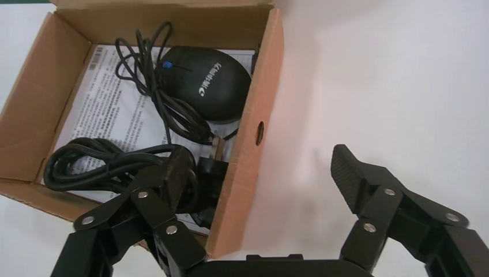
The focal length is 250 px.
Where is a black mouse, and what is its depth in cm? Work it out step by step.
Location: (210, 83)
Edges: (195, 109), (212, 48)
Size in pixels = sqrt((212 - 195)**2 + (109 - 48)**2) = 63 px
Actual size ~ 5.5 cm
Distance from the camera = focal length * actual size / size in pixels = 250 * 5.5 / 63 = 21.8 cm
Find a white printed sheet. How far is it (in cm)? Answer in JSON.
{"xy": [103, 87], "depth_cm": 27.5}
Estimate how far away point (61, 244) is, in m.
0.241
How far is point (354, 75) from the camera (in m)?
0.203
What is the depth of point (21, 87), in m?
0.240
